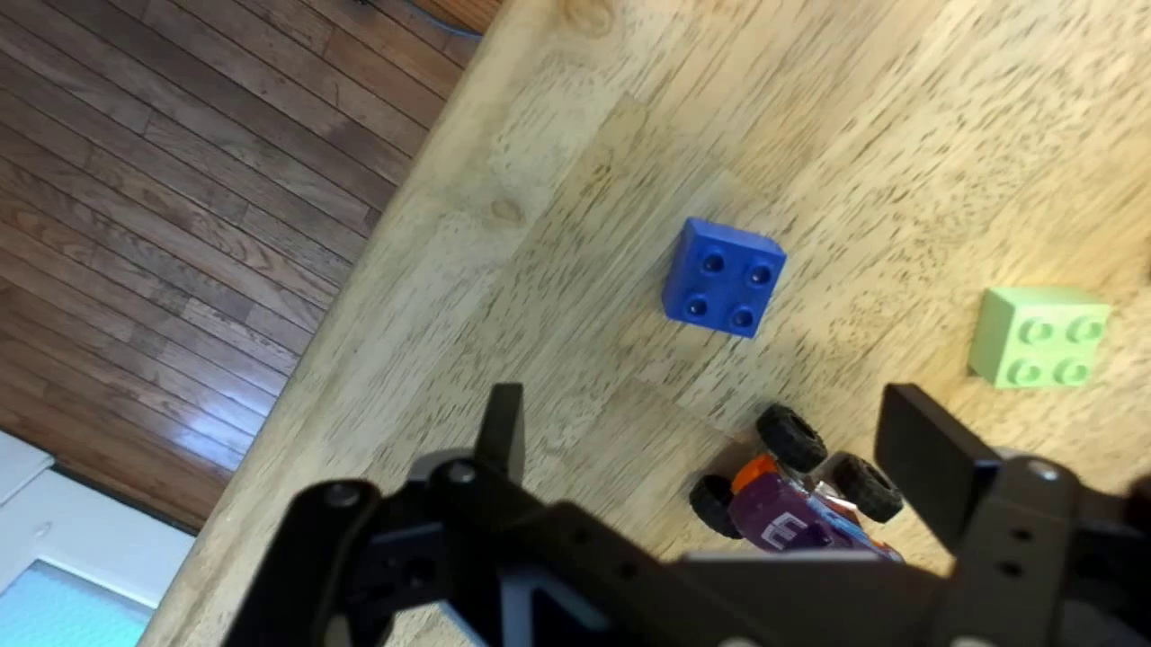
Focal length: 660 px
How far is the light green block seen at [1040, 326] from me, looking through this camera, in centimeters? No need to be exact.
Approximately 22 centimeters
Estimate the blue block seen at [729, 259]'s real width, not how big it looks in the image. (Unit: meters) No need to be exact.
Approximately 0.03 meters
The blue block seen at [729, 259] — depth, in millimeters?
Approximately 215 millimeters
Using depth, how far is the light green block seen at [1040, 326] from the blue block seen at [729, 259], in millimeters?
Approximately 108 millimeters
